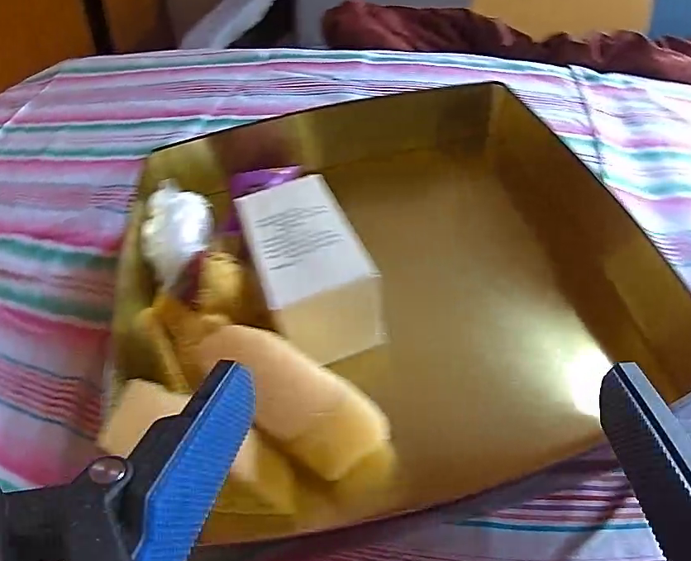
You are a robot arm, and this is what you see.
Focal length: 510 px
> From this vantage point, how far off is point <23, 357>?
291 millimetres
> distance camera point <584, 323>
264 millimetres
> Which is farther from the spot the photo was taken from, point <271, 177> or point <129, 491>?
Point <271, 177>
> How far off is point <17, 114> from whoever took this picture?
547 millimetres
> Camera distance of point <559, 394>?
238 millimetres
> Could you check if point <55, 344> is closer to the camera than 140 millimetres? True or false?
False
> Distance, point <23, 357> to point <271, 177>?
214 millimetres
